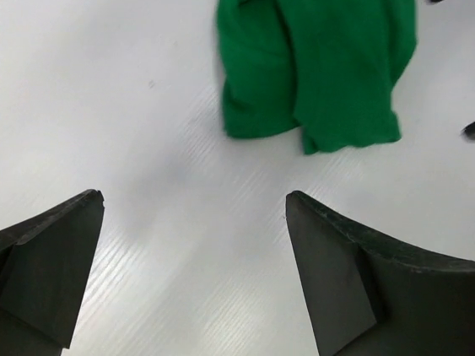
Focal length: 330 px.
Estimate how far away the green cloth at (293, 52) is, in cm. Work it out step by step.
Actual size ≈ 17.7 cm
Edges: (220, 52), (412, 52)
Size in the image = 412 - 220 = 192 px
Depth = focal length × actual size / size in the image = 330 × 17.7 / 192 = 30.4 cm
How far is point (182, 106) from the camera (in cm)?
30.1
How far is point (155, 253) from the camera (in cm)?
28.4
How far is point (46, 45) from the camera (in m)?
0.293
